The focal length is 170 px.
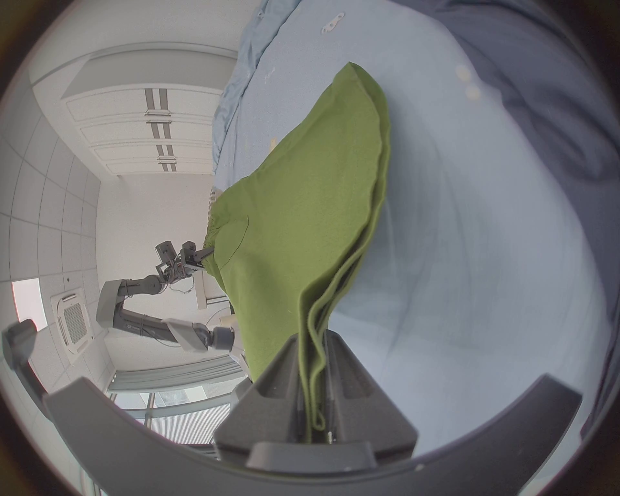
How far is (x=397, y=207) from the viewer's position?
10.8 centimetres

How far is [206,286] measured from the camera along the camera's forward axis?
309.9 centimetres

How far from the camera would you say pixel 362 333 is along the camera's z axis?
13.9 cm

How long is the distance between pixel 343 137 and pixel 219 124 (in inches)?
39.94

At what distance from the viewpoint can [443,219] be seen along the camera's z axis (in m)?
0.084

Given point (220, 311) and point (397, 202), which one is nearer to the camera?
point (397, 202)

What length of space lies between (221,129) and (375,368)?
1146mm

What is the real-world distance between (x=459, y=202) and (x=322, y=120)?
13.6 cm

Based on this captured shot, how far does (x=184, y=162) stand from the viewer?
5.621ft

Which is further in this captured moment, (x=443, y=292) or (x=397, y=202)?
(x=397, y=202)

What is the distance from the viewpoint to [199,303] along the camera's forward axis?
290.3cm

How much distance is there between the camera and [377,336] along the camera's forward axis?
12.6cm

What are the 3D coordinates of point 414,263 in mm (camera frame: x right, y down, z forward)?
(70, 10, 101)

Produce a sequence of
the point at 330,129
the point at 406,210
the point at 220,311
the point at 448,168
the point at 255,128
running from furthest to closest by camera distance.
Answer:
1. the point at 220,311
2. the point at 255,128
3. the point at 330,129
4. the point at 406,210
5. the point at 448,168

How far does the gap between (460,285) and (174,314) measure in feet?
12.989

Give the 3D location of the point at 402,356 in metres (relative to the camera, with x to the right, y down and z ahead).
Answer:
(0.072, 0.083, 0.106)

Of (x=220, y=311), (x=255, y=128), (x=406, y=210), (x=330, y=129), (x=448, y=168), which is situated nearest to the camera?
(x=448, y=168)

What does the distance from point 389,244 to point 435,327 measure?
6.6 cm

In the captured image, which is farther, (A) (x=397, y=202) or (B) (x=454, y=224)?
(A) (x=397, y=202)

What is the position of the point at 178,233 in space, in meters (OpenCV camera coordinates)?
(-2.169, -0.249, 2.343)

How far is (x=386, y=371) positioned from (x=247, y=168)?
0.489m

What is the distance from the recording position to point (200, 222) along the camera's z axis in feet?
8.173

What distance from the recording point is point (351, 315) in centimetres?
14.9
